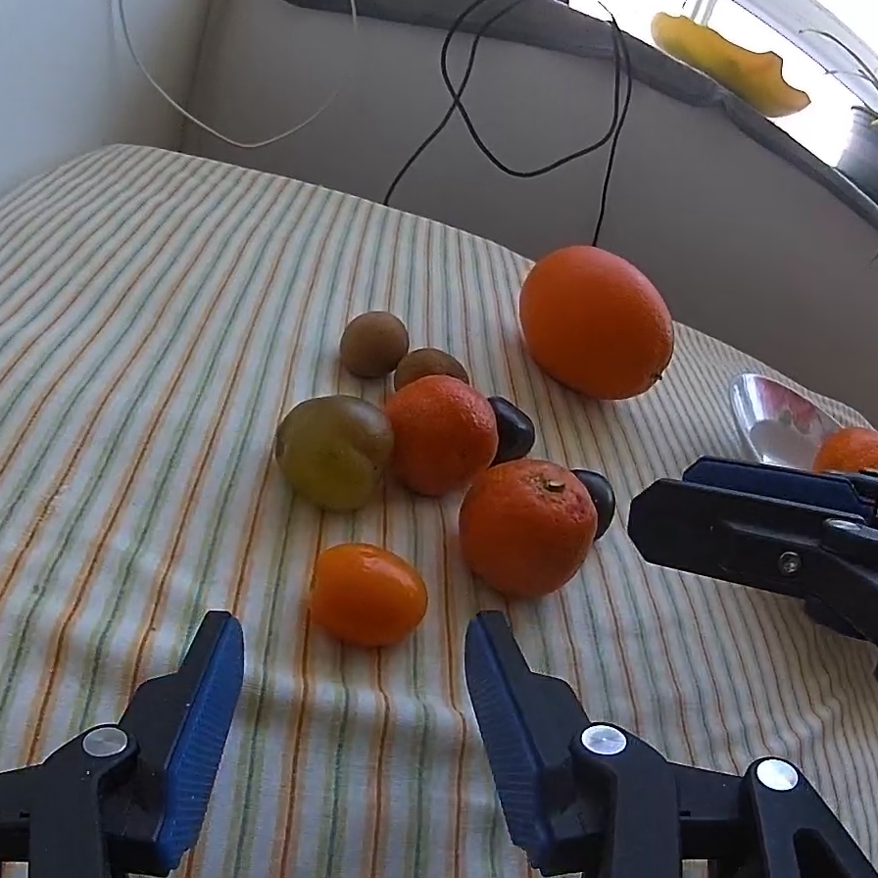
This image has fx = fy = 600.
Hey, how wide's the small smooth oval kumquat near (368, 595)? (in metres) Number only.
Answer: 0.028
